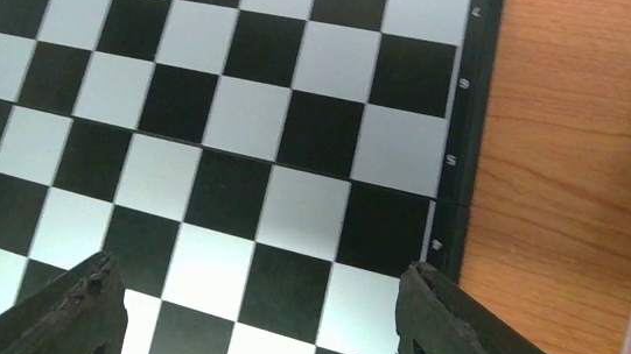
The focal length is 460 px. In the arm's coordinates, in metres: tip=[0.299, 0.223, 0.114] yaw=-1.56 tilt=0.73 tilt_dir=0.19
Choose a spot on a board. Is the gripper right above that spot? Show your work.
Board: pixel (208, 71)
Where the gripper would land: (301, 256)
Gap right in the image ≈ -0.038 m
Gap up in the image ≈ 0.078 m
Image right, in the arm's axes = (cos(yaw), sin(yaw)) = (cos(-1.56), sin(-1.56)) = (0.011, -1.000)
Image up, in the arm's axes = (-sin(yaw), cos(yaw)) = (1.000, 0.011)
Move = gap right * image right + gap up * image up = -0.038 * (0.011, -1.000) + 0.078 * (1.000, 0.011) = (0.078, 0.039) m
Target = tip + move = (0.299, 0.223) + (0.078, 0.039) = (0.377, 0.262) m
Length of the move = sqrt(0.078^2 + 0.039^2) = 0.087 m
Lined up (within 0.02 m)? 0.087 >= 0.02, so no
